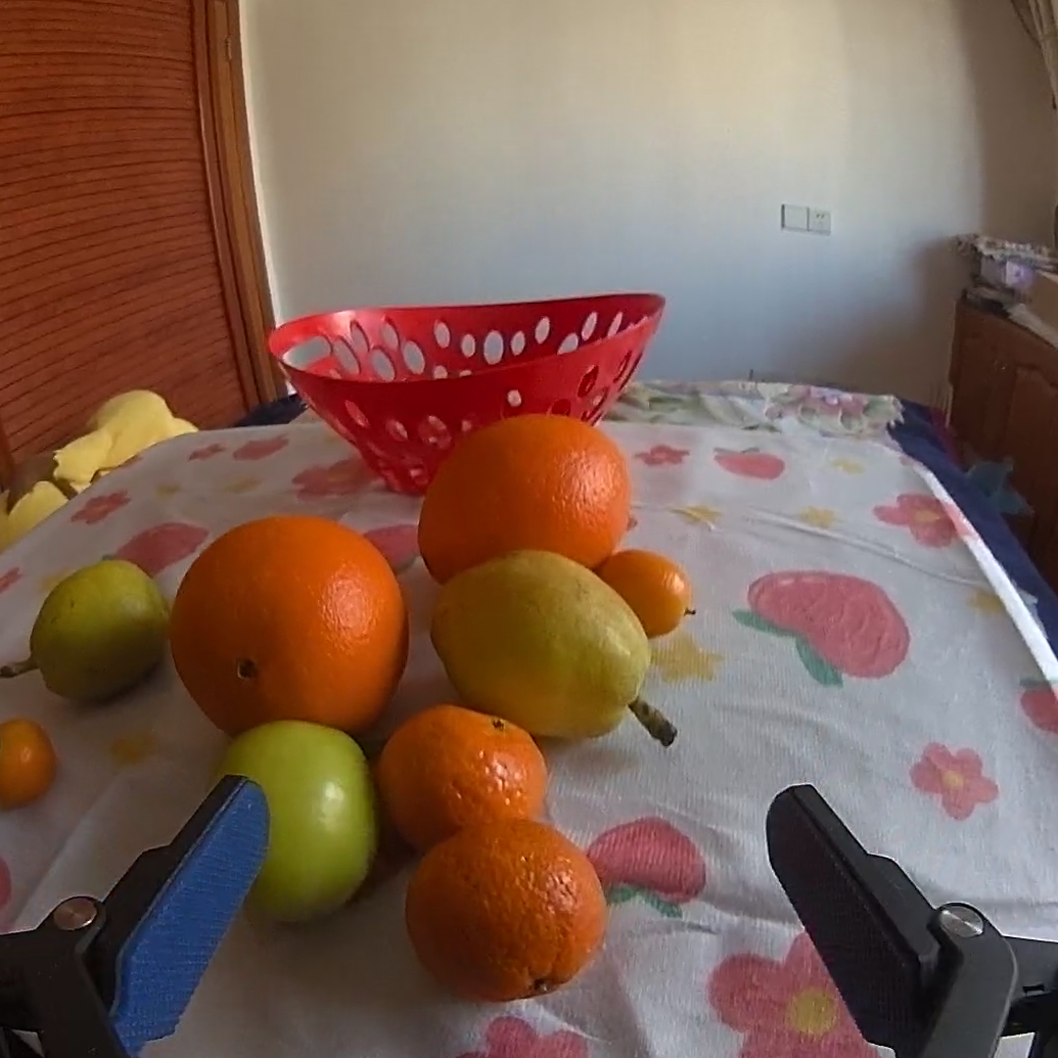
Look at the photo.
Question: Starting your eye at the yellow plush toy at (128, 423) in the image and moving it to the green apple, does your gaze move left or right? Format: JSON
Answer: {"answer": "right"}

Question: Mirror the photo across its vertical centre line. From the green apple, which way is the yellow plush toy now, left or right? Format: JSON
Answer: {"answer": "right"}

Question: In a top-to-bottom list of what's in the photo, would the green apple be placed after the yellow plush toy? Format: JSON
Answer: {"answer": "yes"}

